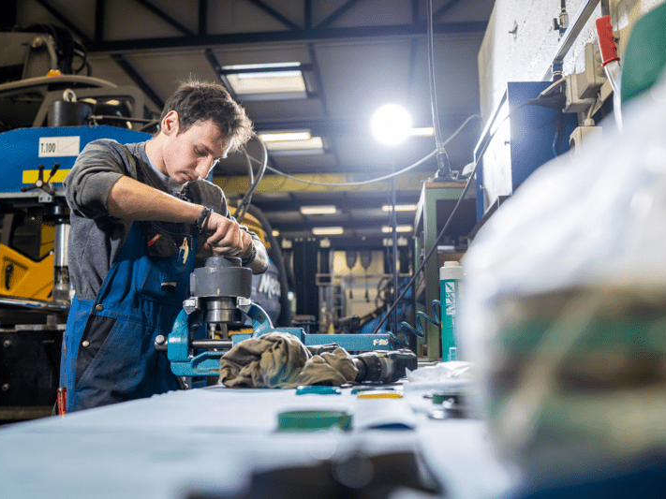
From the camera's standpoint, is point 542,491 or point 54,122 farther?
point 54,122

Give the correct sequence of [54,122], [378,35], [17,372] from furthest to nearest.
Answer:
[378,35], [54,122], [17,372]

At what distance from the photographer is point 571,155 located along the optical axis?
1143 millimetres

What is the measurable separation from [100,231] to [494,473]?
1.54 metres

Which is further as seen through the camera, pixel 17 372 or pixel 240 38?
pixel 240 38

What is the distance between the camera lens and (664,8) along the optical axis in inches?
25.4

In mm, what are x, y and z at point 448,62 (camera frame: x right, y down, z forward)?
(1227, -1991, 5110)

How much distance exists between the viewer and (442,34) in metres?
4.43

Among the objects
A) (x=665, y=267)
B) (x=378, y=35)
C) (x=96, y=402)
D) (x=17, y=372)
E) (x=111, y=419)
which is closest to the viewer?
(x=665, y=267)

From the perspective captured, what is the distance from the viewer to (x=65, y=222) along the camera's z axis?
222 cm

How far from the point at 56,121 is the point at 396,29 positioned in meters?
3.07

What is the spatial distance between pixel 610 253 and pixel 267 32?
15.8 feet

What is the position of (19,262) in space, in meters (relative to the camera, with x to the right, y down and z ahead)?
(-1.88, 0.08, 2.96)

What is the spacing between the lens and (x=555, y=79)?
4.67ft

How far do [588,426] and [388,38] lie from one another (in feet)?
15.4

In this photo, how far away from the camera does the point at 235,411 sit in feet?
1.72

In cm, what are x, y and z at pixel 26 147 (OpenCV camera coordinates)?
(-141, -47, 228)

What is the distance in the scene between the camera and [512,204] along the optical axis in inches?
12.4

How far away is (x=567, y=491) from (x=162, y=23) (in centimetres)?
532

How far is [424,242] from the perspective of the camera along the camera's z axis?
9.61 ft

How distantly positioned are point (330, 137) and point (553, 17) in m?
5.49

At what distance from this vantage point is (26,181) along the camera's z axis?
224 centimetres

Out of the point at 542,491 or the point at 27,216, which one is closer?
the point at 542,491
